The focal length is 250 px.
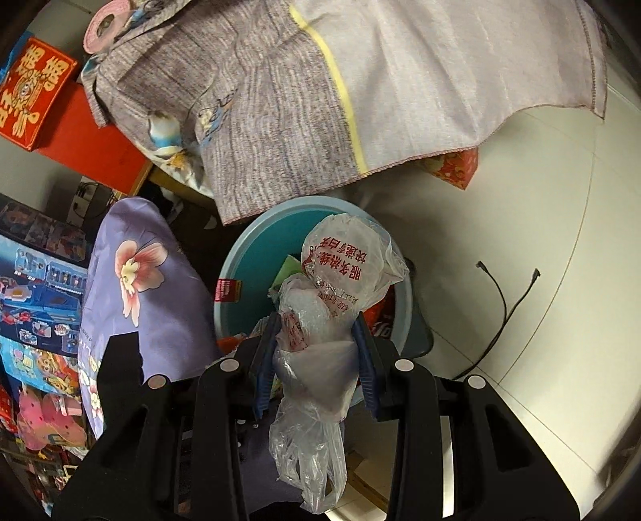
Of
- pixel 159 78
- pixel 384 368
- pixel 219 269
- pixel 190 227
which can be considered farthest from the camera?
pixel 219 269

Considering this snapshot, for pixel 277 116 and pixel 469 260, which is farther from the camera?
pixel 469 260

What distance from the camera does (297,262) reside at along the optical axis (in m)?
0.341

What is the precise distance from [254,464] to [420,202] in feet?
2.247

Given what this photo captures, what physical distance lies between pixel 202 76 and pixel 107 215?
1.239 ft

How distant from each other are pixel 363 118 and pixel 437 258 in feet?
1.456

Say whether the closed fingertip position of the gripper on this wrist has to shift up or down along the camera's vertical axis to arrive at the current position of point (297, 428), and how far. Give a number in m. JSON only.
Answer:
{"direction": "down", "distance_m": 0.031}

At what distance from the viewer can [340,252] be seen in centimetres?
11.8

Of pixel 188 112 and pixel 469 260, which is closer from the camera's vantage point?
pixel 188 112

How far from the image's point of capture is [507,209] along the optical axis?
1.651 feet

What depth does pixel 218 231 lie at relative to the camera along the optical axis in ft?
2.366

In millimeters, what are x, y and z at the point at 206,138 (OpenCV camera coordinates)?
(-196, -210, 366)

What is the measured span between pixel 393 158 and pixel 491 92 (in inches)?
6.45

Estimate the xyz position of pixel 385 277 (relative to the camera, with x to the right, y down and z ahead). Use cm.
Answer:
(3.4, 1.0, 11.9)

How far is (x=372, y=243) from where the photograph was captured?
0.405 feet

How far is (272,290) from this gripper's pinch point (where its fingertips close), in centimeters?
22.7

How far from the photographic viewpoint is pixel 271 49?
27.1 cm

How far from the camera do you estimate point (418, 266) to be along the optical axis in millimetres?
600

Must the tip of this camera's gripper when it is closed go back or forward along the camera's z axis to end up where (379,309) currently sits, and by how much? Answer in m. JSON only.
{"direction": "forward", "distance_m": 0.071}

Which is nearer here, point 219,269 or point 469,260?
point 469,260

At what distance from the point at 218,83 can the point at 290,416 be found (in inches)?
19.43

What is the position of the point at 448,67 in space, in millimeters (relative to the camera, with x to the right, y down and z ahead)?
(143, -208, 179)

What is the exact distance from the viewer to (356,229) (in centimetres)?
12.8

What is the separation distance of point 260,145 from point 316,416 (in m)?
0.295

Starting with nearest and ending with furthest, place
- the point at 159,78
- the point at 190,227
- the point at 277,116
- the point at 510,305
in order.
1. the point at 277,116
2. the point at 159,78
3. the point at 510,305
4. the point at 190,227

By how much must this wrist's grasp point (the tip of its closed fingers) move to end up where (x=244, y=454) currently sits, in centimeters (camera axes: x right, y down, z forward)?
(-6.9, 14.5, 3.8)

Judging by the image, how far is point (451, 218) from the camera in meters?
0.583
